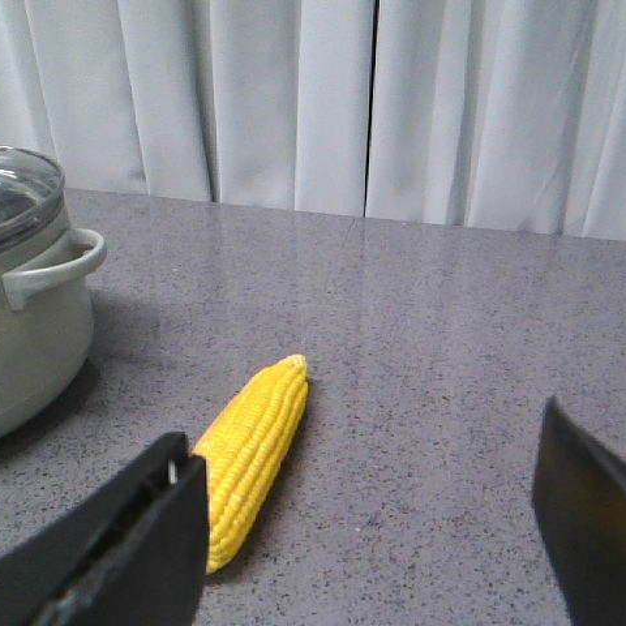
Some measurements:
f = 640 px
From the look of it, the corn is thirty-six centimetres from the camera.
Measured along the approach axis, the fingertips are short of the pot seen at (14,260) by twenty-six centimetres.
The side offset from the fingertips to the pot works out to twenty centimetres to the left.
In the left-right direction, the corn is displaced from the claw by seven centimetres to the left.
